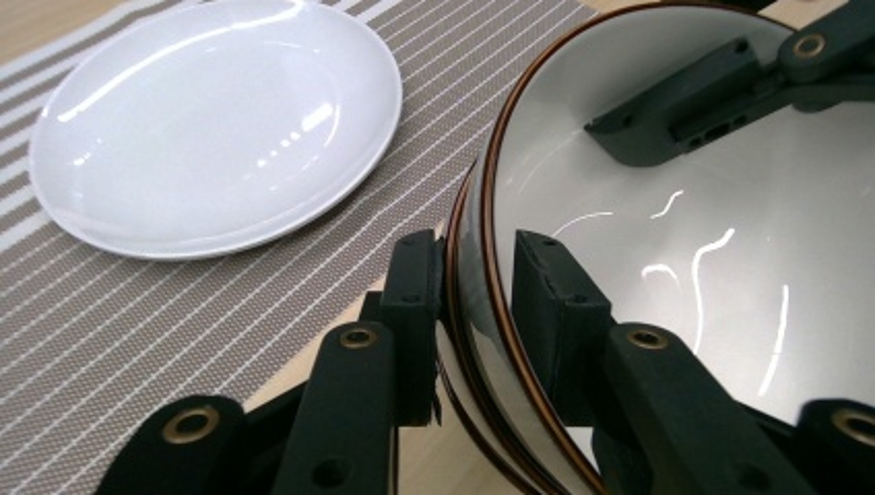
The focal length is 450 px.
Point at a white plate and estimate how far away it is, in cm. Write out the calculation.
Position in the image: (213, 128)
Edges: (40, 198), (391, 58)
Apparent size = √((391 − 40)² + (198 − 58)²) = 378 px
Physical size ≈ 19.6 cm
Depth = focal length × physical size / apparent size = 450 × 19.6 / 378 = 23.3 cm
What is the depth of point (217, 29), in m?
0.292
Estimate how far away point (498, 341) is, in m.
0.072
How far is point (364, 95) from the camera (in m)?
0.261
